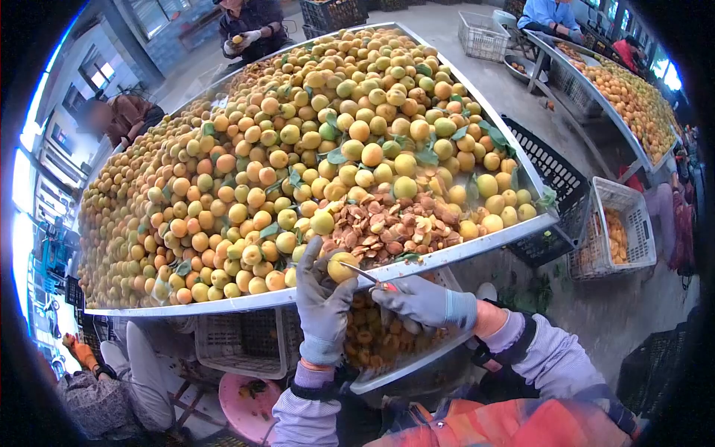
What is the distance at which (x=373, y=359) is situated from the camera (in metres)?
0.574

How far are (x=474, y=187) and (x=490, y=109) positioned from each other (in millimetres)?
258

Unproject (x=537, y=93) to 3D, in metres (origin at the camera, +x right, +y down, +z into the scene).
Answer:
(1.398, -1.040, 1.192)

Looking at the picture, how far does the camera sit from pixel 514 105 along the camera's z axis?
3.982 feet

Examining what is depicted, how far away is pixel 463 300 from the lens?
252 mm

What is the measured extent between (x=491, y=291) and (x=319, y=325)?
71.1cm

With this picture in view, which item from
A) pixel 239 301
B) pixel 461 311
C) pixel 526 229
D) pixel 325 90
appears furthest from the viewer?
pixel 325 90

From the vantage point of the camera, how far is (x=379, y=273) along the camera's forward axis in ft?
1.178

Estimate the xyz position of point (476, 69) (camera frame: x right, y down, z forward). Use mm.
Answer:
(914, -1233, 1355)

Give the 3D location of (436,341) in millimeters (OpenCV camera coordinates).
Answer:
(204, 325, 547)

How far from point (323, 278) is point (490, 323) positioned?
23.7cm

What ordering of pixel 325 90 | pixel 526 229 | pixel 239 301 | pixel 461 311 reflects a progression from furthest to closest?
1. pixel 325 90
2. pixel 239 301
3. pixel 526 229
4. pixel 461 311

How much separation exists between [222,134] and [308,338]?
1.987 feet

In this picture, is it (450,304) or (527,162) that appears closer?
(450,304)

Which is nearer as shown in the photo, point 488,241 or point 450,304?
point 450,304

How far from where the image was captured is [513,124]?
69.1cm

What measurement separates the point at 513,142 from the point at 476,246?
0.940ft

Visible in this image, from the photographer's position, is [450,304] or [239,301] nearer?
[450,304]

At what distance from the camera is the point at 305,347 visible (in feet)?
0.860

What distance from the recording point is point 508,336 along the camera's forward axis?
0.229 meters

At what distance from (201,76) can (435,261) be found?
2397 mm

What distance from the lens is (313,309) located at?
0.267 m

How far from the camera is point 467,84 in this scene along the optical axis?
1.663 ft
